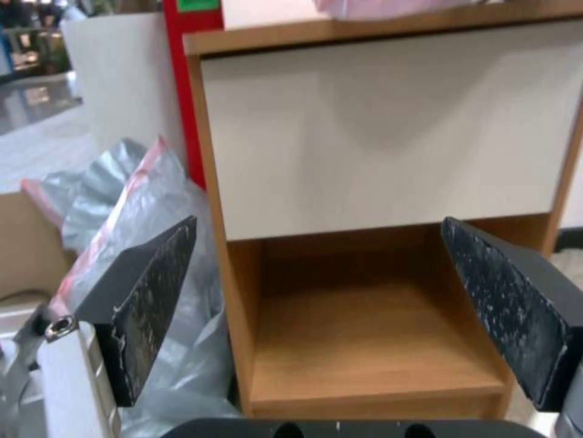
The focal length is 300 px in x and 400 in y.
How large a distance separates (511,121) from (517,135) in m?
0.01

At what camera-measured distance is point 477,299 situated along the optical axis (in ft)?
0.34

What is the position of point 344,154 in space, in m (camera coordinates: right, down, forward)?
(0.053, -0.049, 0.304)

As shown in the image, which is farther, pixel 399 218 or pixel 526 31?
pixel 399 218

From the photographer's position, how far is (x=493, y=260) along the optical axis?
94 millimetres

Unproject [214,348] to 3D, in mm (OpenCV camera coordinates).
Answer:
(-112, 137, 419)

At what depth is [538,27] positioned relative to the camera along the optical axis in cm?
25.5

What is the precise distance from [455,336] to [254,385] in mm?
335

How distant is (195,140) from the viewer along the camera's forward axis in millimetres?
780

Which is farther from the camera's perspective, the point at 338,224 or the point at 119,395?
the point at 338,224

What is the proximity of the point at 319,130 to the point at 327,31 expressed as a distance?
0.07 m

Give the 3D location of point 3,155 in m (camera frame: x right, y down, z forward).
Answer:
(-1.926, -0.314, 1.953)

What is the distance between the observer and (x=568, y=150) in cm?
29.5

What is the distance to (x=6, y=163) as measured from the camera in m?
1.80

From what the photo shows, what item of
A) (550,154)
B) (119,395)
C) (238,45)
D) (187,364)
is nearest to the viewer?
(119,395)

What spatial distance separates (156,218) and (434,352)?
461mm

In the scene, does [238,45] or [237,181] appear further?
[237,181]

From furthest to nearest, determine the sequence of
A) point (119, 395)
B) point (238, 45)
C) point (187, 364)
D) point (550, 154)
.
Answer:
1. point (187, 364)
2. point (550, 154)
3. point (238, 45)
4. point (119, 395)

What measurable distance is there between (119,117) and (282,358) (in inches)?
28.49

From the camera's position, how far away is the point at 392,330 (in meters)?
0.51

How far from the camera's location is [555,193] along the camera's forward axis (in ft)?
1.03

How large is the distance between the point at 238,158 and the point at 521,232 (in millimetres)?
356

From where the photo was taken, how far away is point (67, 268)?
2.328ft
